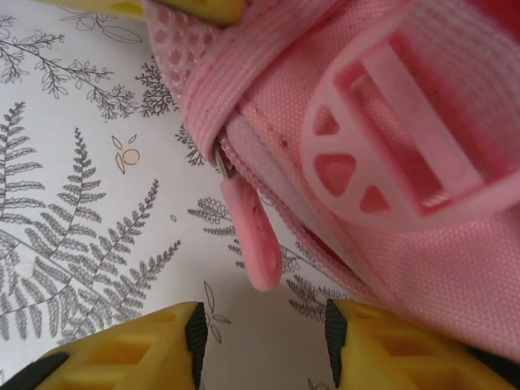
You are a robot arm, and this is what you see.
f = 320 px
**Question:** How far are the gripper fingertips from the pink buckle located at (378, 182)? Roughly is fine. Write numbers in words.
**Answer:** six centimetres

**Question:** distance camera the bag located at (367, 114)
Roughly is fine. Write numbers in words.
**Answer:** five centimetres

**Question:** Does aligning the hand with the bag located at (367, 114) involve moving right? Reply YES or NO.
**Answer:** YES

